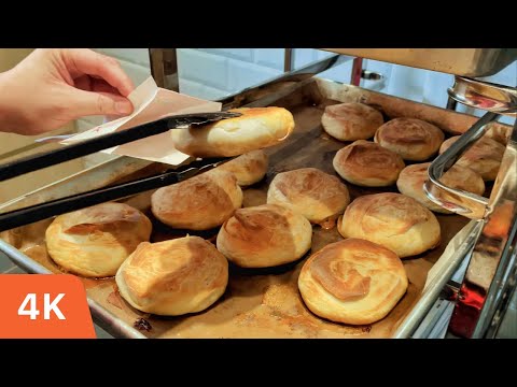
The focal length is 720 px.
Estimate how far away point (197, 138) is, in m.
0.635
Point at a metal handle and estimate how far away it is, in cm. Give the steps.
Location: (447, 161)
Opposite edges: (450, 210), (486, 113)
Span in the image = √((486 - 450)² + (210 - 113)²) = 103 px
Physical span ≈ 8.8 cm
Distance from the camera = focal length × physical span / span in the image = 720 × 8.8 / 103 = 61.5 cm
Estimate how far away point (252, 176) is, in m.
0.884
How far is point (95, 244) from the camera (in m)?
0.756
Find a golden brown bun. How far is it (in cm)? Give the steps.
Location: (236, 133)
Opposite edges: (175, 145), (293, 120)
Span in the image = √((293 - 175)² + (145 - 120)²) = 121 px
Physical span ≈ 10.7 cm
Distance from the camera = focal length × physical span / span in the image = 720 × 10.7 / 121 = 63.7 cm
